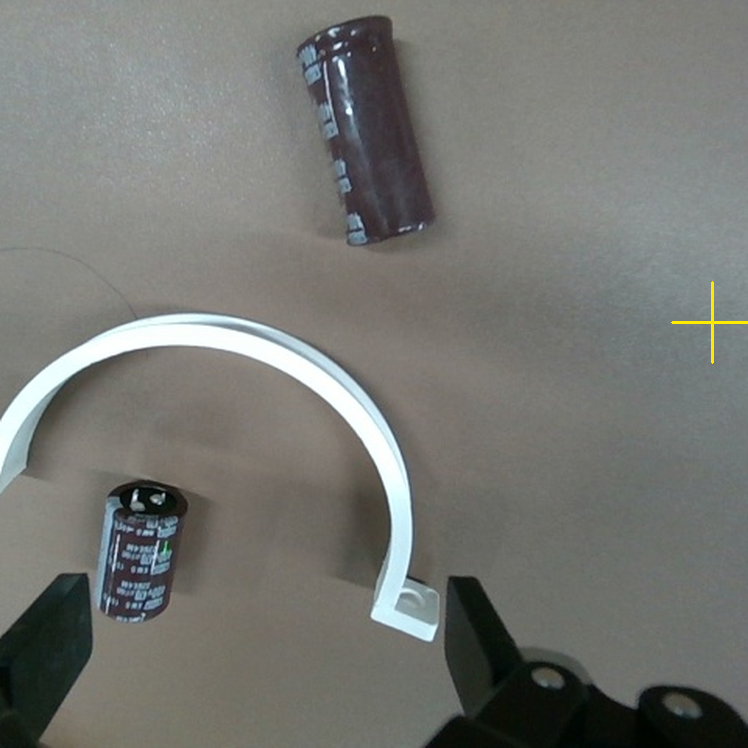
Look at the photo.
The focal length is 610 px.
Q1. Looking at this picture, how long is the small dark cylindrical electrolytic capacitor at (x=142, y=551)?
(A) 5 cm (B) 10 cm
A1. (A)

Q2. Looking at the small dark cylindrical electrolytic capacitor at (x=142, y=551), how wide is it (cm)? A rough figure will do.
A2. 3 cm.

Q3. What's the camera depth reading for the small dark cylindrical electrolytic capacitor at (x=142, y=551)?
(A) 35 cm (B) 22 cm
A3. (B)

